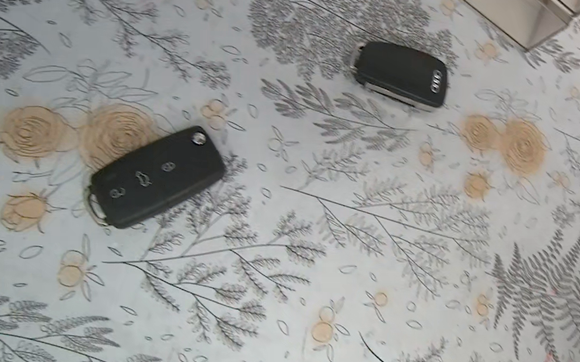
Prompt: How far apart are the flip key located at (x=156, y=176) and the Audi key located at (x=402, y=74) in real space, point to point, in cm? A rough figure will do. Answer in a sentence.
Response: The distance from the flip key located at (x=156, y=176) to the Audi key located at (x=402, y=74) is 16 cm.

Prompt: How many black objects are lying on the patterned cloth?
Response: There are two black objects.

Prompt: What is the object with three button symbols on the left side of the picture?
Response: A car key

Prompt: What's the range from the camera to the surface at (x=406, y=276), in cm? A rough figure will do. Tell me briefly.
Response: The surface at (x=406, y=276) sits 26 cm from the camera.

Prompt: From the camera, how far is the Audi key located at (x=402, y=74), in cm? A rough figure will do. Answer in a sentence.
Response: In this image, the depth of the Audi key located at (x=402, y=74) is roughly 26 cm.

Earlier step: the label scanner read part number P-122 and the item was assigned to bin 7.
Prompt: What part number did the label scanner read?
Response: P-122

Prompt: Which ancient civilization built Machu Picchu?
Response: The Inca

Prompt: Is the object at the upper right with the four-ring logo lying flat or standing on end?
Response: Lying flat

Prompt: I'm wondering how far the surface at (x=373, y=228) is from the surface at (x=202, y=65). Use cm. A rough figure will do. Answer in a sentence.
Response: The distance separating the surface at (x=202, y=65) and the surface at (x=373, y=228) is roughly 15 cm.

